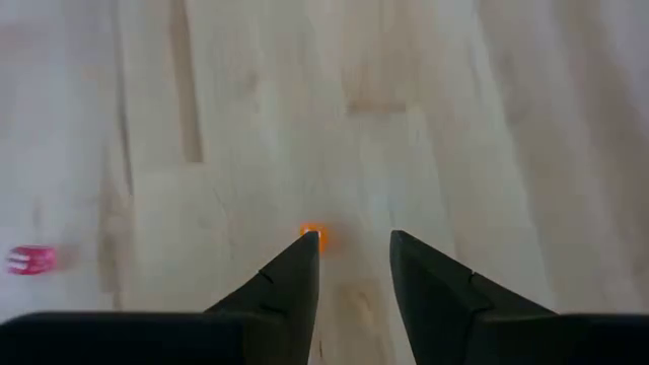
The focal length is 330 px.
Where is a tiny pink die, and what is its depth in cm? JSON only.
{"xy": [31, 260], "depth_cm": 18.1}
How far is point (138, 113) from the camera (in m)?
0.196
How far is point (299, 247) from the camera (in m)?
0.090
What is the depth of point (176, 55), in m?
0.201
